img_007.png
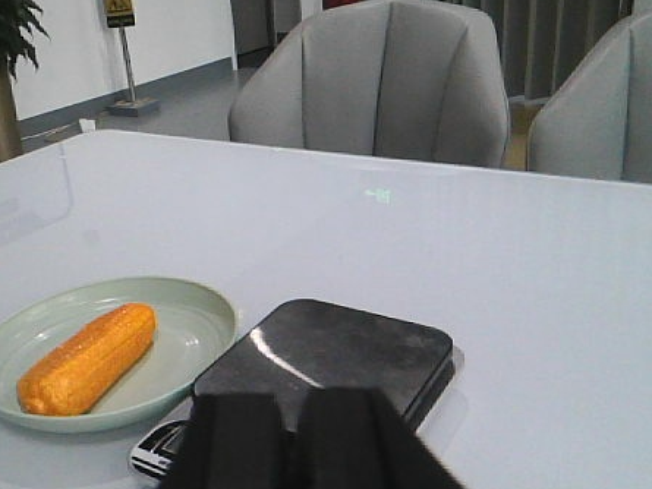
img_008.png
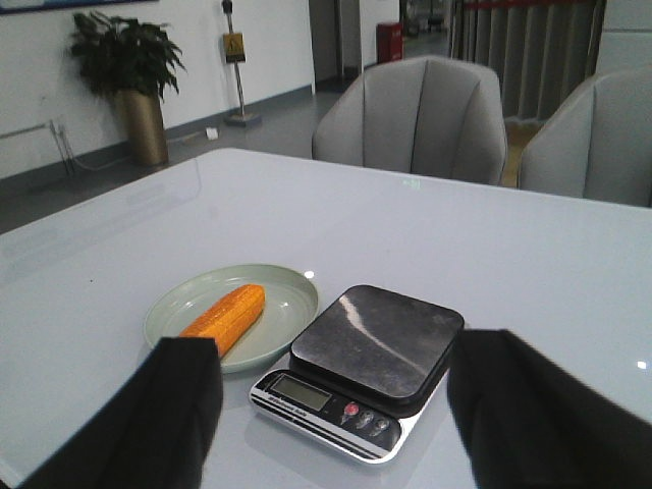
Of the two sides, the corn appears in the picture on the left.
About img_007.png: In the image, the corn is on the left.
